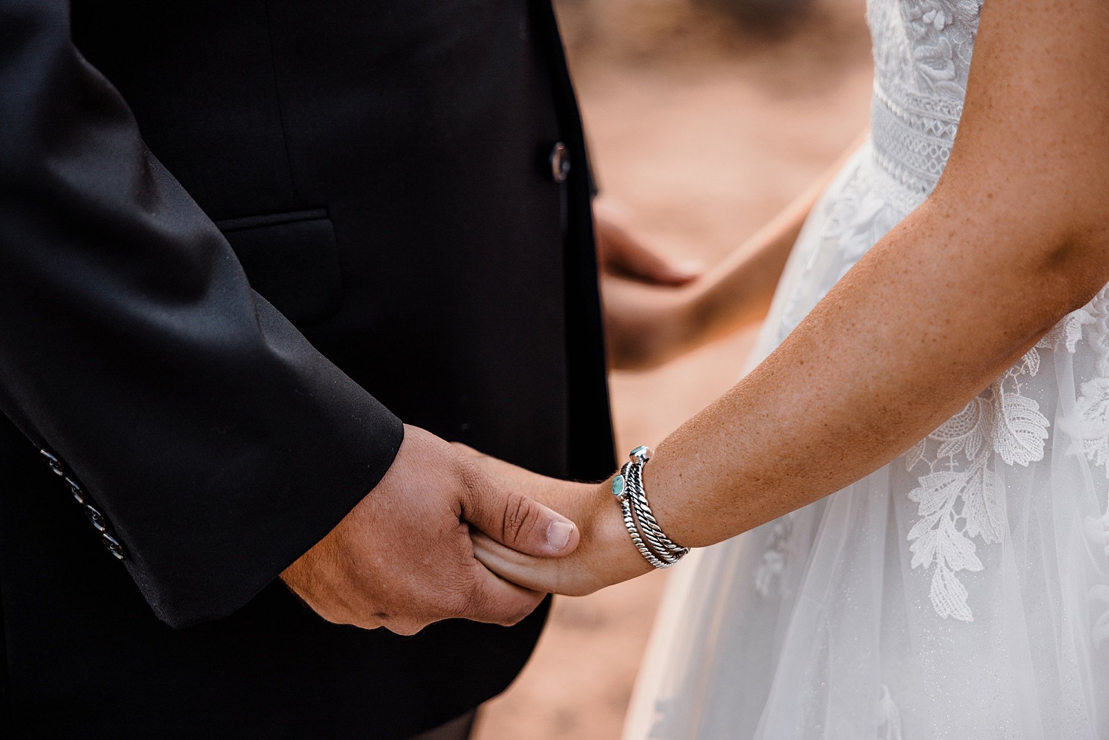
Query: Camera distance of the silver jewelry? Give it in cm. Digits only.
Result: 77.6
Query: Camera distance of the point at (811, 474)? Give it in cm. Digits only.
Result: 72.3
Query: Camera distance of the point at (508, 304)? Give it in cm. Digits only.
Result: 90.6
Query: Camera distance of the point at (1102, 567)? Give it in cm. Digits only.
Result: 71.6
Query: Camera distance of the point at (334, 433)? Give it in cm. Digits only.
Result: 73.4
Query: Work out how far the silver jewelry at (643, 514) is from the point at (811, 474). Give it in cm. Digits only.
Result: 9.9
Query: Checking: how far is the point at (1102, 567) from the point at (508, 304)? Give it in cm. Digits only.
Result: 37.8
